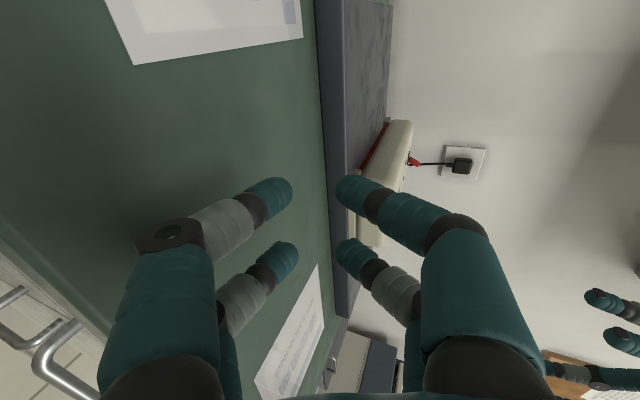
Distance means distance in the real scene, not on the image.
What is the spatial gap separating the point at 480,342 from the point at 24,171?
0.13 metres

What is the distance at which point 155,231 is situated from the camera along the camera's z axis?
74 millimetres

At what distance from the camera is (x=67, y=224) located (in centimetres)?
8.8

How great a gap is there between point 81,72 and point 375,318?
1233 millimetres

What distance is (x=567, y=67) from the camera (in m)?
0.46

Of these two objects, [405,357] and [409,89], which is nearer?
[405,357]

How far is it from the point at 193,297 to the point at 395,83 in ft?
2.08

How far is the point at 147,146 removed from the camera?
109 mm

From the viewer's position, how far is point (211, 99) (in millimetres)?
137

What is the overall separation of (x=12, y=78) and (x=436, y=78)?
62.5cm

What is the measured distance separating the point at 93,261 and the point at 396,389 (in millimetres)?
1218

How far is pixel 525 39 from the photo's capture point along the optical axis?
45.8cm

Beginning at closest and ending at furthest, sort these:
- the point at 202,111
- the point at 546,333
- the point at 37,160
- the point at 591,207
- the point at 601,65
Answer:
1. the point at 37,160
2. the point at 202,111
3. the point at 601,65
4. the point at 591,207
5. the point at 546,333

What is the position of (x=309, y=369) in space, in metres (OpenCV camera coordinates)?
(-0.016, 0.264, 0.390)

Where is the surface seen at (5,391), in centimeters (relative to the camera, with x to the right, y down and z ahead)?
(-82.3, 50.1, 65.5)

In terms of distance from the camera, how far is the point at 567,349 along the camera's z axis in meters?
0.81

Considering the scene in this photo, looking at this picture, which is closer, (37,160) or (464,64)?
(37,160)

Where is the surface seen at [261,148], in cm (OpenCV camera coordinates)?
(-4.3, -3.8, 18.6)

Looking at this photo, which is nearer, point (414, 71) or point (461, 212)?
point (414, 71)

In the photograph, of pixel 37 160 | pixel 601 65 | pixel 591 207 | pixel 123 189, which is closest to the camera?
pixel 37 160

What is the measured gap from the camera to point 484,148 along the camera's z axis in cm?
57.6

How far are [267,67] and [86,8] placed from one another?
0.11 m

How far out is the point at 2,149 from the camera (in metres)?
0.07
